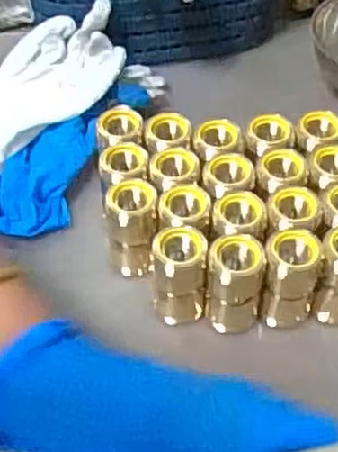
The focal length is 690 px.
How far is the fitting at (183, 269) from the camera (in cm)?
40.8
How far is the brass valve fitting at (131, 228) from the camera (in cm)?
43.2
